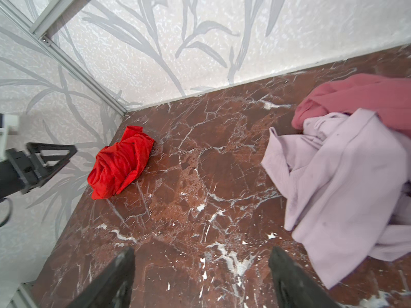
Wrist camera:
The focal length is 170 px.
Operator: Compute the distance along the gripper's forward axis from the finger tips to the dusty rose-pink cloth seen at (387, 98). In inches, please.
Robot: 7.3 in
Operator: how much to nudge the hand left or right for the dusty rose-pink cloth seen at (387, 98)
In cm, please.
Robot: right 26.6 cm
